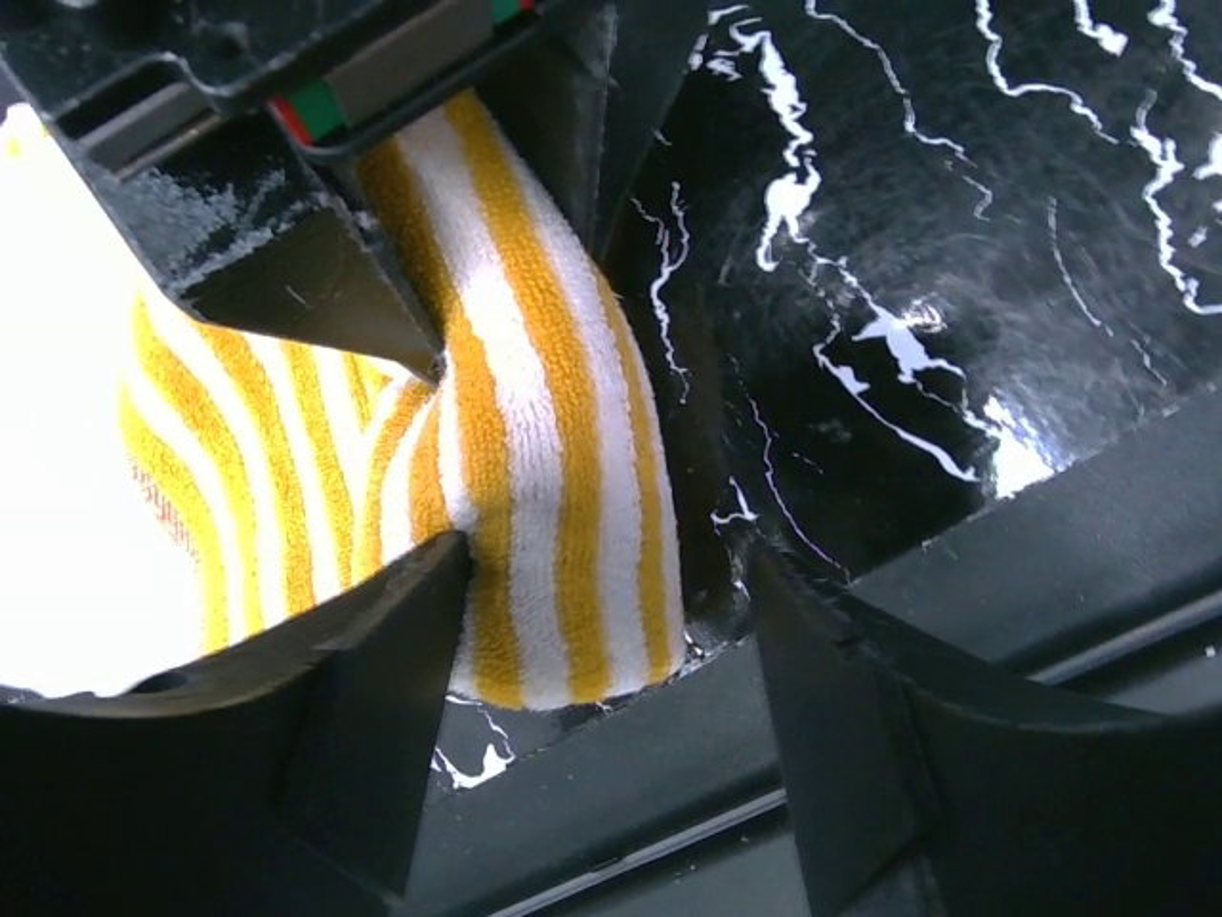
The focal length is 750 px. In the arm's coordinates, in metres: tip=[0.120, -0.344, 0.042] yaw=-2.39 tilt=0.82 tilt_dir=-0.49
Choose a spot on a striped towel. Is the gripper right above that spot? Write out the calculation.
Striped towel: at (294, 463)
Where the gripper would land: (604, 562)
Error right in the image: about -0.086 m
Error up in the image: about 0.015 m
Image right, in the arm's axes = (cos(yaw), sin(yaw)) = (cos(-2.39), sin(-2.39)) = (-0.731, -0.683)
Image up, in the arm's axes = (-sin(yaw), cos(yaw)) = (0.683, -0.731)
Move = error right * image right + error up * image up = -0.086 * (-0.731, -0.683) + 0.015 * (0.683, -0.731) = (0.073, 0.048) m
New position = tip + move = (0.120, -0.344) + (0.073, 0.048) = (0.193, -0.296) m
Distance to move = sqrt(0.073^2 + 0.048^2) = 0.087 m
Lined up (within 0.02 m)? 0.087 >= 0.02, so no
